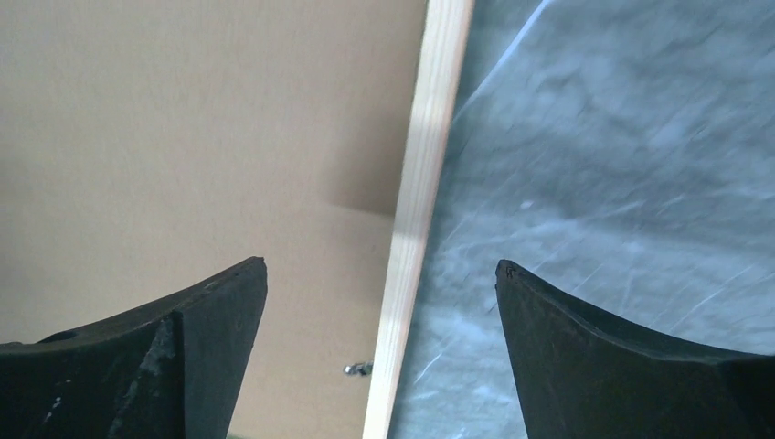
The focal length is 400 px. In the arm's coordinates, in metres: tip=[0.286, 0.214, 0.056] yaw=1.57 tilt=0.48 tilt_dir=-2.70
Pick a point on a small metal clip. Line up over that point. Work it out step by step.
Small metal clip: pixel (359, 369)
Spot straight below the gripper: (401, 222)
Offset right in the image ~ -0.027 m
Offset up in the image ~ -0.106 m
Image right, in the arm's axes = (cos(yaw), sin(yaw)) = (cos(1.57), sin(1.57)) = (0.001, 1.000)
Image up, in the arm's axes = (-sin(yaw), cos(yaw)) = (-1.000, 0.001)
Move = offset right * image right + offset up * image up = -0.027 * (0.001, 1.000) + (-0.106) * (-1.000, 0.001) = (0.106, -0.027) m
New position = tip + move = (0.286, 0.214) + (0.106, -0.027) = (0.392, 0.187) m
Length of the move = sqrt(0.106**2 + (-0.027)**2) = 0.109 m
Already lined up (within 0.02 m)? 0.109 >= 0.02, so no
